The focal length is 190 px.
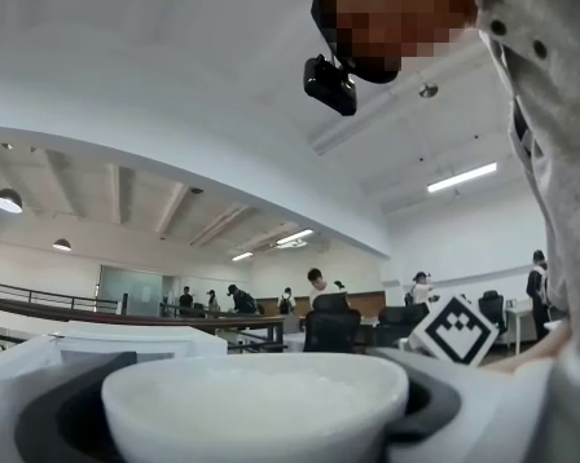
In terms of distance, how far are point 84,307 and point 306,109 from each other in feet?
19.96

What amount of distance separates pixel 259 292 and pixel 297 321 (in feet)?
10.54

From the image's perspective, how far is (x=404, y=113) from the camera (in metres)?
2.30

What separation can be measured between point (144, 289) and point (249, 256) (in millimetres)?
3183

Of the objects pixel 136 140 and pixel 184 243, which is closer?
pixel 136 140

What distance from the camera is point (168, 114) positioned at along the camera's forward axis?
142.4 centimetres

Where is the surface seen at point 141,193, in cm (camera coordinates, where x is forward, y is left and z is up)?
(347.7, 315.7, 93.8)

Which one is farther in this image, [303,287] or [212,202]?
[303,287]

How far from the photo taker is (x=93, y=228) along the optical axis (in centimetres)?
348.3

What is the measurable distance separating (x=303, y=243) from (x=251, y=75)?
3.98 metres

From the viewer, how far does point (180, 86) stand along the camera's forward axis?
1.58 metres

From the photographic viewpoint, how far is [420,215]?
4.18m

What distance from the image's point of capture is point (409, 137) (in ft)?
9.22

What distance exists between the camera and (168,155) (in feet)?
4.37

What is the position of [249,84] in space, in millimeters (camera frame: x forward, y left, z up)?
(2090, 412, 1804)

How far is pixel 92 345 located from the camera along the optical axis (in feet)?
0.79

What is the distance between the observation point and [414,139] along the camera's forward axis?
281.7cm

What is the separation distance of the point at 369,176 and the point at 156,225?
5351 mm

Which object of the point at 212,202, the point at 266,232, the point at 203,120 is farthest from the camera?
the point at 266,232

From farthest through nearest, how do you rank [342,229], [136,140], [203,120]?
[342,229] > [203,120] > [136,140]

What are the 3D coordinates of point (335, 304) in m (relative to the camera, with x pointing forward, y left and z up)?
(1.520, -0.385, -0.579)

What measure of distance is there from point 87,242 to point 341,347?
19.046ft

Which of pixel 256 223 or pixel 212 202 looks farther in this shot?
pixel 256 223
